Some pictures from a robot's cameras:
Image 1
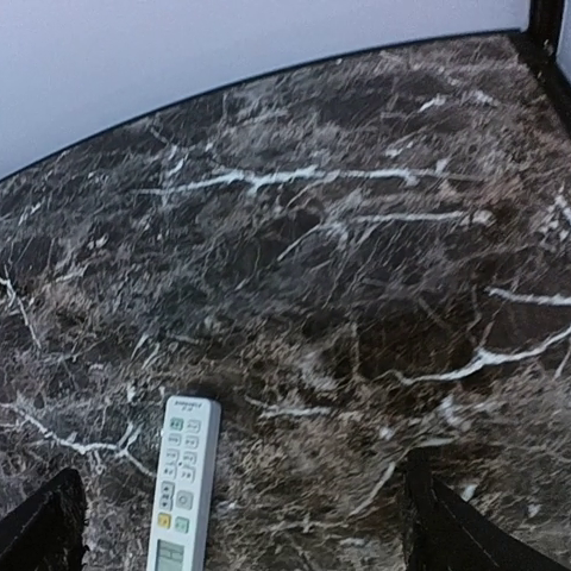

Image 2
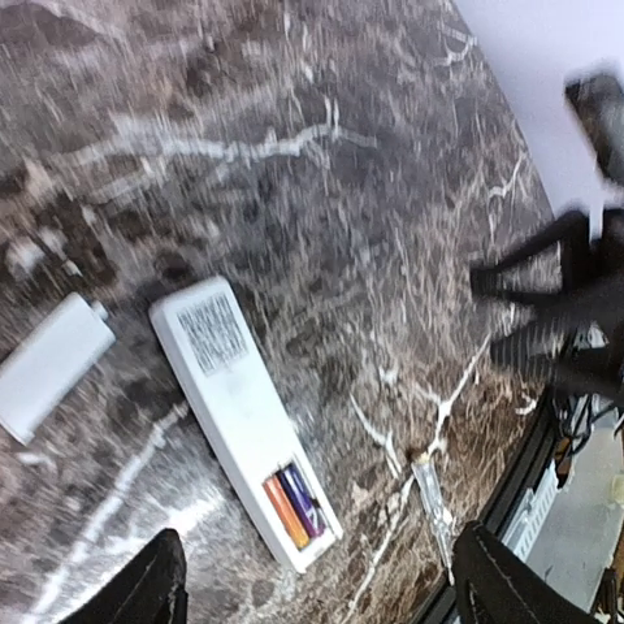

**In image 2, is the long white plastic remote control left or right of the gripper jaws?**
left

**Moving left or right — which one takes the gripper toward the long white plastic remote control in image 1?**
left

